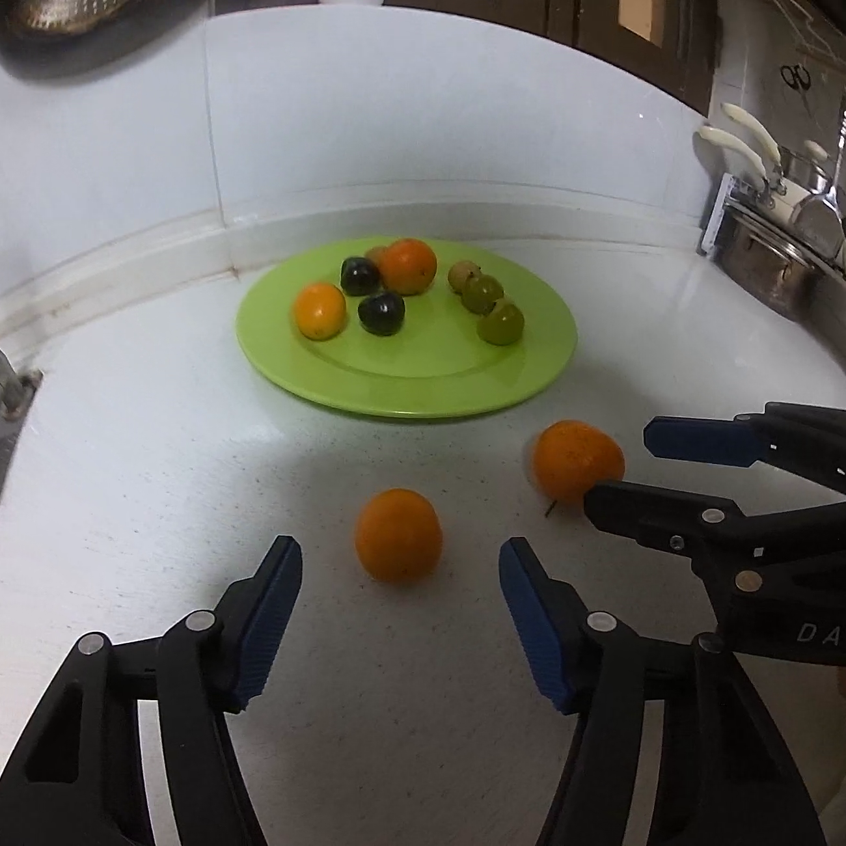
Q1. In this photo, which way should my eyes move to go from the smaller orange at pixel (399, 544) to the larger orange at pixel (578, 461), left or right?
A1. Right.

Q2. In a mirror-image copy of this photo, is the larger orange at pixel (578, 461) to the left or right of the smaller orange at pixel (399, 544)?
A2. Left.

